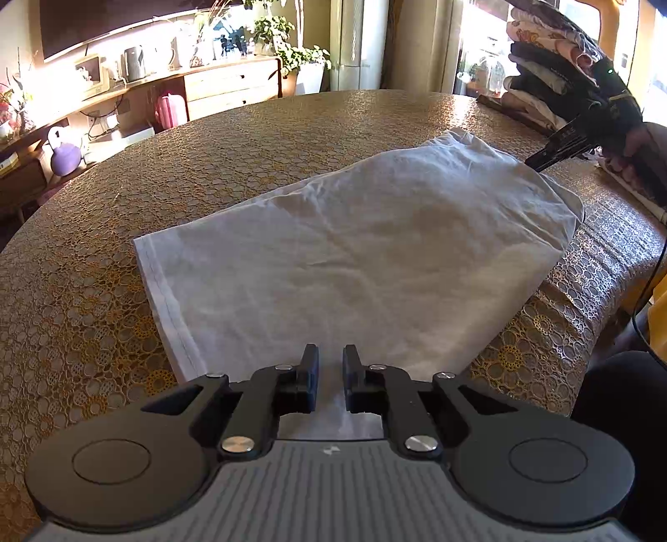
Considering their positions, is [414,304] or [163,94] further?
[163,94]

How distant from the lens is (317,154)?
0.39 metres

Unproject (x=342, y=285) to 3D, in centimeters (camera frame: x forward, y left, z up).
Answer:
(21.1, -0.9, -0.5)

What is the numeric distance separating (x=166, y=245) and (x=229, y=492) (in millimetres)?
225

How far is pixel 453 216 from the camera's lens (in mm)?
258

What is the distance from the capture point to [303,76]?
151.6 cm

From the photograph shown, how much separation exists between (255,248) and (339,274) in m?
0.07

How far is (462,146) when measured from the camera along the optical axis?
34.7 cm

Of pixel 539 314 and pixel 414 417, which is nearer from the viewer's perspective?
pixel 414 417

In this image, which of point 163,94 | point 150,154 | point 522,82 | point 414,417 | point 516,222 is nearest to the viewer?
point 414,417

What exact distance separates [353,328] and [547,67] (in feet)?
2.60

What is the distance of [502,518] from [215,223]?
0.27m

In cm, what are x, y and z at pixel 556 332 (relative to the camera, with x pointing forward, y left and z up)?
(19.1, -17.5, -4.2)

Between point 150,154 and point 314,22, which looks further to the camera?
point 314,22

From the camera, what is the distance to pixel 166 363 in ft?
0.56

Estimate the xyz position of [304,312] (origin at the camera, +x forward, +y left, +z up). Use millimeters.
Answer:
(197, 16, -22)

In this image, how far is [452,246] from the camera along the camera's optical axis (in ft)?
0.78

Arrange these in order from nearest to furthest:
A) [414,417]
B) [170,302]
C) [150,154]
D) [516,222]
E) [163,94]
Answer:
[414,417] < [170,302] < [516,222] < [150,154] < [163,94]

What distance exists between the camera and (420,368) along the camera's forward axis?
16.9cm

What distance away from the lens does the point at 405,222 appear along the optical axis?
0.834 feet

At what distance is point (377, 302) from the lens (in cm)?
20.2

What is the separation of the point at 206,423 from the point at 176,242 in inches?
7.82

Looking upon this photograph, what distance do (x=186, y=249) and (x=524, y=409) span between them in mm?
240
